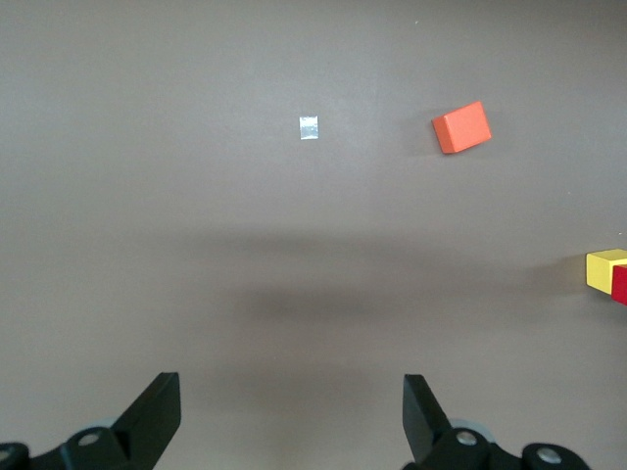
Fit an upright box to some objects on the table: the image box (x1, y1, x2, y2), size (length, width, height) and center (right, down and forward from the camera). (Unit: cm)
orange block: [432, 101, 492, 154], [5.9, 5.0, 4.7], [18.9, -13.8, 49.5] cm

